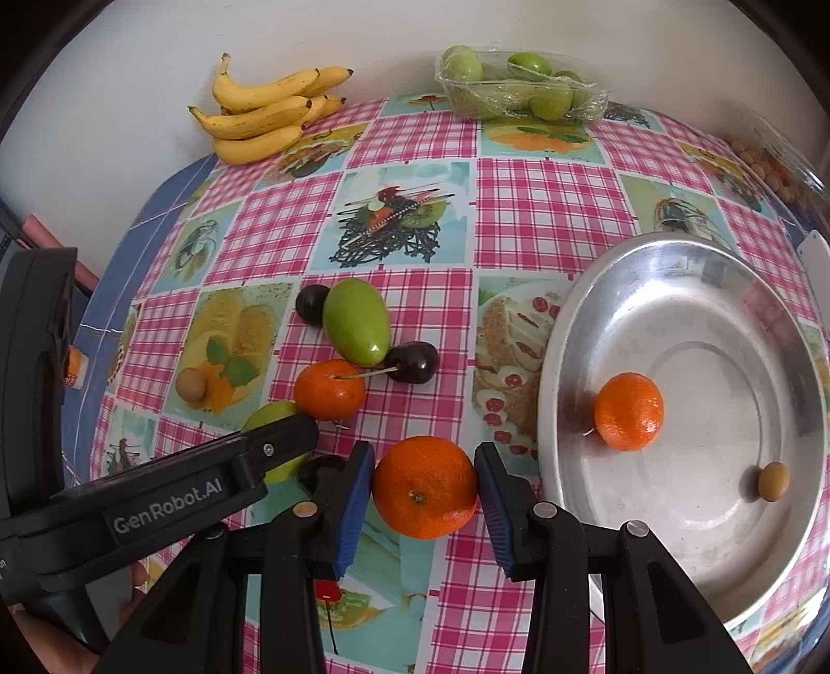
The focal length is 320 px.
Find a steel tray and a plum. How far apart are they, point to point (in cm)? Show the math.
Steel tray: at (675, 290), depth ≈ 15.2 cm
Plum: at (312, 305), depth ≈ 18.1 cm
Offset in the image plane ≈ 22.9 cm
Depth offset = 18.1 − 15.2 = 2.9 cm
Distance = √(offset in the image plane² + depth offset²) = √(22.9² + 2.9²) = 23.1 cm
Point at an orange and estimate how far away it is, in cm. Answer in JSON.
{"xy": [424, 487], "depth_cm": 10.3}
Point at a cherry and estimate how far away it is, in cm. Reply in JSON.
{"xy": [412, 363], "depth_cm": 15.3}
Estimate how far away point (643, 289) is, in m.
0.154
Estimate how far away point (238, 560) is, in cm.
6.2
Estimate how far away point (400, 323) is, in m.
0.187
